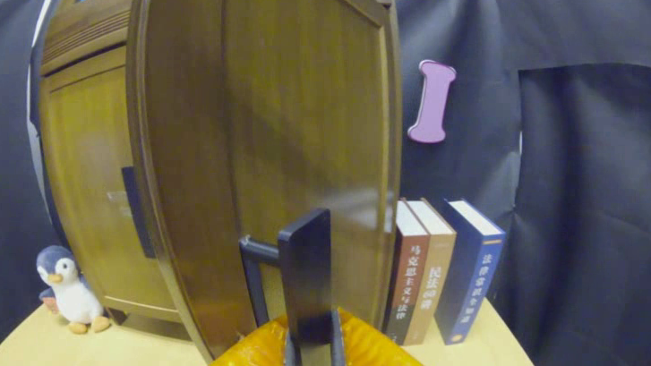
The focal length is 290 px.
range delta the spot at <457, 100> minus the spot at <179, 50> (cm) ... 75.9
range delta the spot at <509, 302> minus the spot at <88, 293> (cm) ... 44.5
the spot at <486, 52> range from camera (cm) ... 79.9
camera range to the spot at <207, 145> (cm) ... 12.1
the spot at <303, 327> range from camera (cm) ... 10.6
